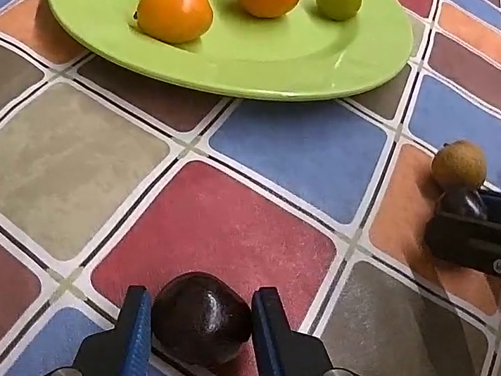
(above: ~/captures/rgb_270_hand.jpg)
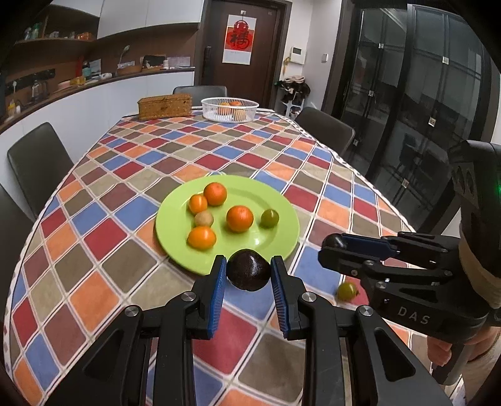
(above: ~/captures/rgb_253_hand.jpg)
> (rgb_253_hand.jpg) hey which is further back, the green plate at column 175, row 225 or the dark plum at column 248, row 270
the green plate
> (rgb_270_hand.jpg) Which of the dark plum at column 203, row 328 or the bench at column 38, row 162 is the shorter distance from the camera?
the dark plum
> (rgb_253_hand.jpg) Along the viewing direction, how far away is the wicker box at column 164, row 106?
28.1 inches
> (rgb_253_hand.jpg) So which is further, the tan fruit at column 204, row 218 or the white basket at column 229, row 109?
the white basket
